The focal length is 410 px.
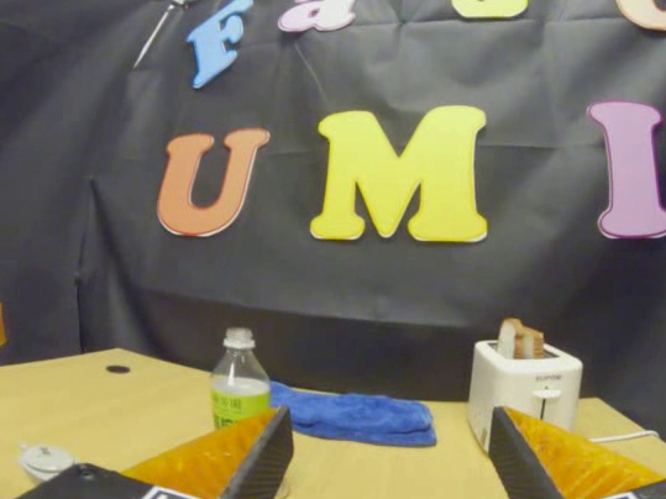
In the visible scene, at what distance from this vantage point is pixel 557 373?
1.318ft

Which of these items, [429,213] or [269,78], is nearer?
[429,213]

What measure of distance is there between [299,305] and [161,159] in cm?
67.8

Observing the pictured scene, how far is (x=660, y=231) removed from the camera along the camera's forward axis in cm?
52.8

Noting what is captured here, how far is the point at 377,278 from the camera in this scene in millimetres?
752

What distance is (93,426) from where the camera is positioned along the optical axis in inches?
19.13

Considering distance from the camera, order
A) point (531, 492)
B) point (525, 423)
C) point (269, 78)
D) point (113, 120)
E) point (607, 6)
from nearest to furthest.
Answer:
point (531, 492)
point (525, 423)
point (607, 6)
point (269, 78)
point (113, 120)

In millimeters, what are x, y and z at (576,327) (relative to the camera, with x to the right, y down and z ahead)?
(426, 164, 595)

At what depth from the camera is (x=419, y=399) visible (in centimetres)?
71.8

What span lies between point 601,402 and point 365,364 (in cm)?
47.3

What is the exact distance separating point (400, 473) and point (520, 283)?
42.0 centimetres

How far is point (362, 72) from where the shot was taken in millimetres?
871

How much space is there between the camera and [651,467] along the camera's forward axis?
30.3 centimetres

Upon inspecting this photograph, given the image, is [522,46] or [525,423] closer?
[525,423]

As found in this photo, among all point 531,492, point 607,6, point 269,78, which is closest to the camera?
point 531,492

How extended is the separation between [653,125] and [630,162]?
0.119m

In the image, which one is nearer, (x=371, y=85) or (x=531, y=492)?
(x=531, y=492)

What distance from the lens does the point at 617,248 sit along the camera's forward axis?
1.861 feet

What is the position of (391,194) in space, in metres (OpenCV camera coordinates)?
(0.114, -0.124, 0.774)

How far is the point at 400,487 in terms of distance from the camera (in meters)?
0.393

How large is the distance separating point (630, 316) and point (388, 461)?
50.1 centimetres

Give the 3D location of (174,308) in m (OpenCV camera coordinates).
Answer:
(-0.400, 0.165, 0.931)

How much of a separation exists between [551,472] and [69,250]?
4.353 feet
